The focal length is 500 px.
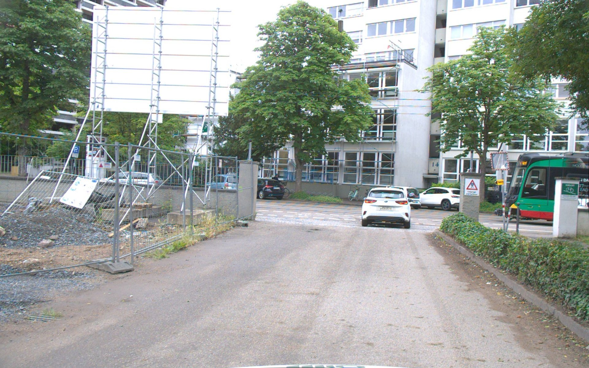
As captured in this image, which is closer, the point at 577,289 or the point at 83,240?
the point at 577,289

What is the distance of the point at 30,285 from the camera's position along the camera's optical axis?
22.4 feet

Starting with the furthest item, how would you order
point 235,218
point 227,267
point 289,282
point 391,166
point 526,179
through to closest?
1. point 391,166
2. point 526,179
3. point 235,218
4. point 227,267
5. point 289,282

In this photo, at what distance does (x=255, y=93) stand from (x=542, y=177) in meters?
19.1

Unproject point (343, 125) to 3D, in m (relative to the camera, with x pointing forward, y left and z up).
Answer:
(35.22, -3.14, 3.78)

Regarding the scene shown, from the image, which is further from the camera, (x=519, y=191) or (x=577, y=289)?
(x=519, y=191)

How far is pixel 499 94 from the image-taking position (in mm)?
33229

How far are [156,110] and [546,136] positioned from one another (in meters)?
39.0

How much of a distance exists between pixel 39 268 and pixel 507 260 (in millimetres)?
7452

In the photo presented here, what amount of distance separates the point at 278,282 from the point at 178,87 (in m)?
11.3

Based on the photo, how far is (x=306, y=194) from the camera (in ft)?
123

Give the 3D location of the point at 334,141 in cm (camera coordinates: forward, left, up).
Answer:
(4681, -331, 358)

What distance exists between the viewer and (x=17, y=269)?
24.3 ft

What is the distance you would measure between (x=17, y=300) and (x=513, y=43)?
24.2 ft

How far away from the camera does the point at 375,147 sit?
4441 cm

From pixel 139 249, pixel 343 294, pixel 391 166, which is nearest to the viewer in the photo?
pixel 343 294

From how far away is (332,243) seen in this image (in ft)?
39.7

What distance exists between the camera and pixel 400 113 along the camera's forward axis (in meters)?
43.4

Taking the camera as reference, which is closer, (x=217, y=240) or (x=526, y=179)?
(x=217, y=240)

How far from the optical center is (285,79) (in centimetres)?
3333

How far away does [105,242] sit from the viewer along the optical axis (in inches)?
425

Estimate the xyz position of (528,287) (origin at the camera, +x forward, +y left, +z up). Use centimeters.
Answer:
(684, -317, -140)

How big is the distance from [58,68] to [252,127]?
16941 millimetres
